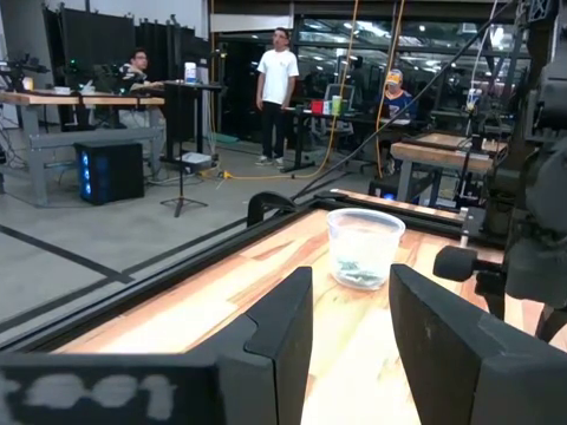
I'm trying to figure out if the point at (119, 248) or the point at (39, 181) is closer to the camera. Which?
the point at (119, 248)

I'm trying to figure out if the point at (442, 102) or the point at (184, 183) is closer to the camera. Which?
the point at (442, 102)

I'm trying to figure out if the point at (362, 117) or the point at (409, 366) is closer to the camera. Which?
the point at (409, 366)

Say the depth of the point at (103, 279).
approximately 2.1 meters

